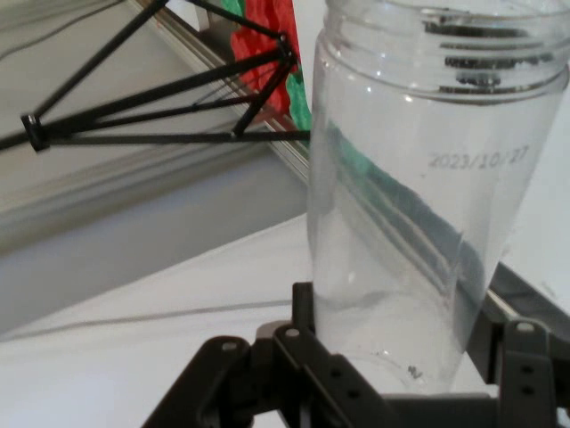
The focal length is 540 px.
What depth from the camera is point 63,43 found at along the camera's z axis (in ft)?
6.76

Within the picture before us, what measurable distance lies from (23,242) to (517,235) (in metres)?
0.89

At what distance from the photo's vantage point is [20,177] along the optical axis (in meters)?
1.24

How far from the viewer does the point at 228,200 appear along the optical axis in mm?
1071

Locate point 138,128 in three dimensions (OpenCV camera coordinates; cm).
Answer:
(-36.2, -21.0, 133.7)

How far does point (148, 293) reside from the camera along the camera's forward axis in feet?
2.89

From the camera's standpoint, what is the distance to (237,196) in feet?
3.53

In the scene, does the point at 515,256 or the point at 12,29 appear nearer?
the point at 515,256

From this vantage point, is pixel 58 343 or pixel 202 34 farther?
pixel 202 34

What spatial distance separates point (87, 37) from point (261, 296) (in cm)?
162.9

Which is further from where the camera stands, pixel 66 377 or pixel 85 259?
pixel 85 259

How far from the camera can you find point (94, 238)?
1027 mm

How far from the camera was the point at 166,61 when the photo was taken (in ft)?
5.90

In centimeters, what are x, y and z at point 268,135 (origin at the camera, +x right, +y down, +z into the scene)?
(-2.6, -12.5, 85.0)

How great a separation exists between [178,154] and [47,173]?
1.075 feet

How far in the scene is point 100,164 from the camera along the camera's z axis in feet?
3.68

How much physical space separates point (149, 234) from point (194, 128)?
38.2 centimetres
